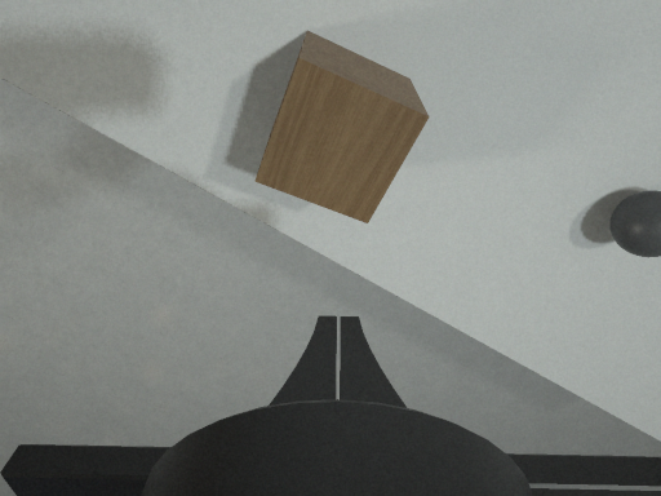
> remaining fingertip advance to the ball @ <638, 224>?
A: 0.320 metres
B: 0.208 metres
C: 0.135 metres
C
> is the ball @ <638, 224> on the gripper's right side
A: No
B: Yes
B
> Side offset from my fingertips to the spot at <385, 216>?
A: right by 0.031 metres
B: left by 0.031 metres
A
